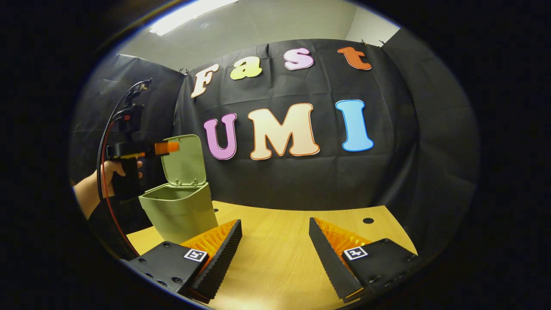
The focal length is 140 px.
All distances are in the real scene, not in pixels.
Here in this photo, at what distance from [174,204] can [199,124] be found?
2.589 feet

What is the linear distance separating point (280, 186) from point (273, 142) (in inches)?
10.39

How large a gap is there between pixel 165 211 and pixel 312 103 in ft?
2.525

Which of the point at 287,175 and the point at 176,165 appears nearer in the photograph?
the point at 176,165

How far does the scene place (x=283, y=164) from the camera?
698 mm

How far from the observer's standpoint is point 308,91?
64.0cm

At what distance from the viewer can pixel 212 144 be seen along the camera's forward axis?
2.698ft

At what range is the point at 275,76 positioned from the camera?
2.286ft

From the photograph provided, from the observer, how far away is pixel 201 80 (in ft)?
2.717

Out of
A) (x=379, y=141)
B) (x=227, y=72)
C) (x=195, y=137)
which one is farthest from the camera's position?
(x=227, y=72)

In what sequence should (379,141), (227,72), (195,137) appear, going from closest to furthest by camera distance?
(195,137)
(379,141)
(227,72)

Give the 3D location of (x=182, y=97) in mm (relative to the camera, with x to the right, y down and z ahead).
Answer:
(-815, -608, 875)

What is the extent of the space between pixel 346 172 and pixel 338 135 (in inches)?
8.20

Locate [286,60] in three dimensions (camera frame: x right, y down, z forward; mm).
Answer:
(68, -711, 663)

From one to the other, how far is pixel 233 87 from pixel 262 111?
0.317 m

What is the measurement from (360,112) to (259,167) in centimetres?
63.0

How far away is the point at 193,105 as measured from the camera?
0.854m

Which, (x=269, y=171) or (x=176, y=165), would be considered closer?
(x=176, y=165)

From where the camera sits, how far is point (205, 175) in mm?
448

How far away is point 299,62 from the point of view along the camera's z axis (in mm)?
640

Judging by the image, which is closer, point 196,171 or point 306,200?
point 196,171

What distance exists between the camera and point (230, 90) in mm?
767

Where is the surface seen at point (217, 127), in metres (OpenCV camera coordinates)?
(-0.379, -0.229, 0.804)
